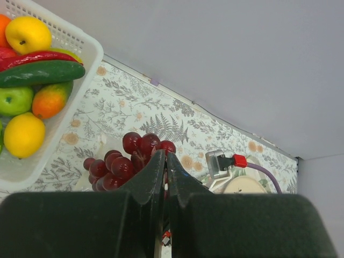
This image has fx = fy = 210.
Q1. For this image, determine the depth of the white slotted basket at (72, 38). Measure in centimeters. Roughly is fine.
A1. 47 cm

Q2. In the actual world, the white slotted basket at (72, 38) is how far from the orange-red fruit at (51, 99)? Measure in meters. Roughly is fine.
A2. 0.15 m

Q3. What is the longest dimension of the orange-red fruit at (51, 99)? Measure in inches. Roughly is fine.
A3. 4 in

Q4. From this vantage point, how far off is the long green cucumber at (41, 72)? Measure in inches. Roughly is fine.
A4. 16 in

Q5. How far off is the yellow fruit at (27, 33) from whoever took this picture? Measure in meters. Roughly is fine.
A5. 0.41 m

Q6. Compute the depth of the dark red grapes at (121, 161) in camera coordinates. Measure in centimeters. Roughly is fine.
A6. 19 cm

